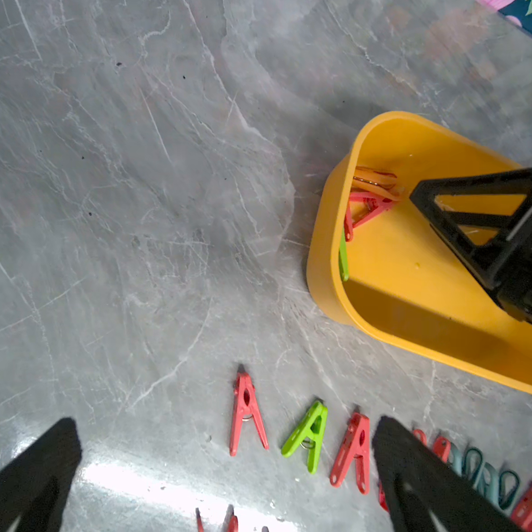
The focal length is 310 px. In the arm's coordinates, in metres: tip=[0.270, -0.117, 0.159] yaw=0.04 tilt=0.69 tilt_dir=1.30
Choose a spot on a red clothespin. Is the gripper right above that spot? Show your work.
Red clothespin: pixel (245, 392)
Spot straight below the gripper: (186, 366)
Offset right in the image ≈ 0.046 m
Offset up in the image ≈ -0.020 m
Image right, in the arm's axes = (cos(yaw), sin(yaw)) = (cos(0.04), sin(0.04)) = (0.999, 0.040)
Image up, in the arm's axes = (-sin(yaw), cos(yaw)) = (-0.040, 0.999)
Move = offset right * image right + offset up * image up = 0.046 * (0.999, 0.040) + (-0.020) * (-0.040, 0.999) = (0.047, -0.018) m
Target = tip + move = (0.270, -0.117) + (0.047, -0.018) = (0.317, -0.135) m
Distance to move = sqrt(0.047^2 + (-0.018)^2) = 0.050 m
Lined up (within 0.02 m)? 0.050 >= 0.02, so no
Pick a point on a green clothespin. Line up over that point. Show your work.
Green clothespin: pixel (311, 428)
Spot straight below the gripper: (186, 366)
Offset right in the image ≈ 0.105 m
Offset up in the image ≈ -0.051 m
Image right, in the arm's axes = (cos(yaw), sin(yaw)) = (cos(0.04), sin(0.04)) = (0.999, 0.040)
Image up, in the arm's axes = (-sin(yaw), cos(yaw)) = (-0.040, 0.999)
Move = offset right * image right + offset up * image up = 0.105 * (0.999, 0.040) + (-0.051) * (-0.040, 0.999) = (0.107, -0.047) m
Target = tip + move = (0.270, -0.117) + (0.107, -0.047) = (0.377, -0.164) m
Distance to move = sqrt(0.107^2 + (-0.047)^2) = 0.117 m
Already lined up (within 0.02 m)? 0.117 >= 0.02, so no
